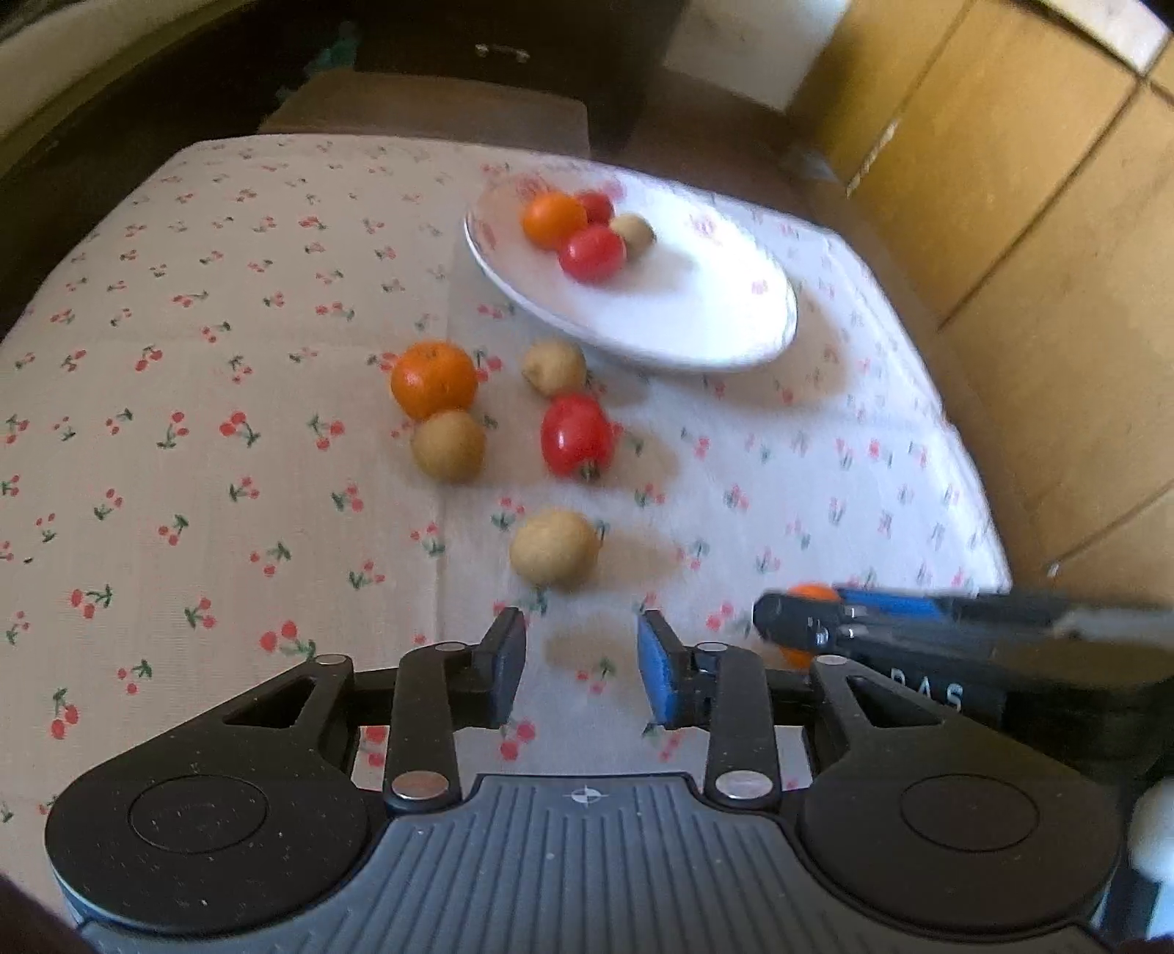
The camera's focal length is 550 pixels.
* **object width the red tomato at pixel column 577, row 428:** 2.8 centimetres
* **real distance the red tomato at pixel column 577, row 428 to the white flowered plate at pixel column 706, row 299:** 15.3 centimetres
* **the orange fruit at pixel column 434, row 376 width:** 3.4 centimetres
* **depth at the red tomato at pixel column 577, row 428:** 20.6 centimetres
